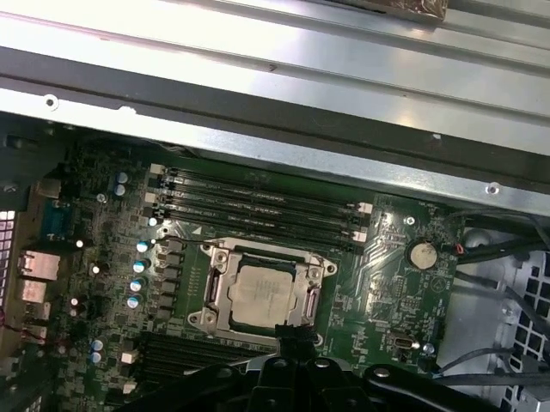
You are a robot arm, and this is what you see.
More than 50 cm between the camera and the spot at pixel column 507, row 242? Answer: No
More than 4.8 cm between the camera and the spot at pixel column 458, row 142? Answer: Yes
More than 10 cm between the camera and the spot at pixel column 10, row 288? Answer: Yes
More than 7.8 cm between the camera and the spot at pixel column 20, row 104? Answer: Yes
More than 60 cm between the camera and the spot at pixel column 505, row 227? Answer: No
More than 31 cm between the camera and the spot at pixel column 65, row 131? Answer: No
